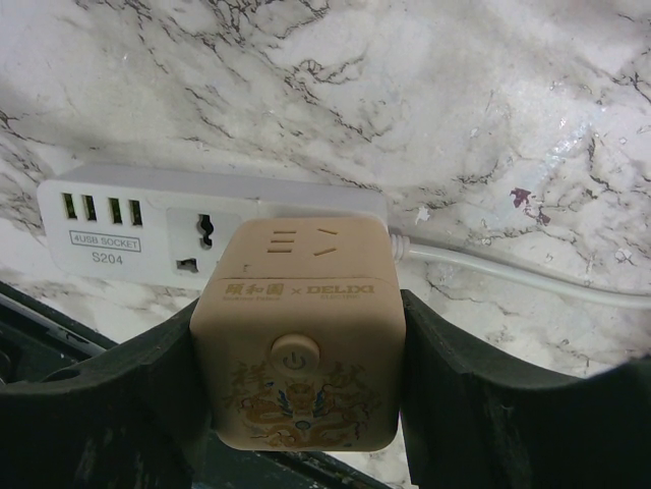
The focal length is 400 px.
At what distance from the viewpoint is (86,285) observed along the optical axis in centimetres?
23.4

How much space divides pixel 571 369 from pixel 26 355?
345 mm

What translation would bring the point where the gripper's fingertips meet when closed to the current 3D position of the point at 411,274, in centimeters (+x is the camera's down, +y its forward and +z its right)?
(-0.5, 6.2, 5.0)

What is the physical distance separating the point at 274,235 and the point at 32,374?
0.247m

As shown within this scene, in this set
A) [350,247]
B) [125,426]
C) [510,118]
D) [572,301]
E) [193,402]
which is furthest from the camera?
[572,301]

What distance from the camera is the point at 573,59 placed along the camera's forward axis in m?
0.163

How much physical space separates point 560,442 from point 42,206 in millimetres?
211

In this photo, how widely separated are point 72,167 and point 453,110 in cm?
19.0

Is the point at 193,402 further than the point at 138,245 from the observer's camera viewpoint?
No

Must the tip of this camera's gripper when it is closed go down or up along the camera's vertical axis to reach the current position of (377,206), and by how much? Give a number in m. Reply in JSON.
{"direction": "up", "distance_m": 0.038}

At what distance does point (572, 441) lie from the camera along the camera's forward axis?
46mm

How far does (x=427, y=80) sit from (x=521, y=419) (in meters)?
0.154

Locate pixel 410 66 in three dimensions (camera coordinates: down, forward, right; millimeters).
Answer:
(-77, 170, 35)

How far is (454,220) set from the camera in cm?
19.7

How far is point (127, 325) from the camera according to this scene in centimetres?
24.4

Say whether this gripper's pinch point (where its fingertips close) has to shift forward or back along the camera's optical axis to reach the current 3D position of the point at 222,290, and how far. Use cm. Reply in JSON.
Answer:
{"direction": "back", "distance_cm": 4.1}

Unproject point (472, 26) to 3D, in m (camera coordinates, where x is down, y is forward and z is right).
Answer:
(-0.090, 0.161, 0.059)

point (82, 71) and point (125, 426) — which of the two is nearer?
point (125, 426)

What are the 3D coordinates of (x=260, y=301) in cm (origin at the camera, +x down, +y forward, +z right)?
(1.4, 10.3, -1.8)

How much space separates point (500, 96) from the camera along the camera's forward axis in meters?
0.171

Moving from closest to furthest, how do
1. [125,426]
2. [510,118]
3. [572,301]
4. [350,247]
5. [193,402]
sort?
1. [125,426]
2. [193,402]
3. [350,247]
4. [510,118]
5. [572,301]

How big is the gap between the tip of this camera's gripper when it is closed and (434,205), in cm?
8.3

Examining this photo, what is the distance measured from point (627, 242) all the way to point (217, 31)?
21.6 centimetres

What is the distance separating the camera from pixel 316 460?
0.932ft

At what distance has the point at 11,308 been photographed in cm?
25.0

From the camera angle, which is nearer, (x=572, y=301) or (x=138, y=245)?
(x=138, y=245)

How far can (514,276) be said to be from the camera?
0.671 feet
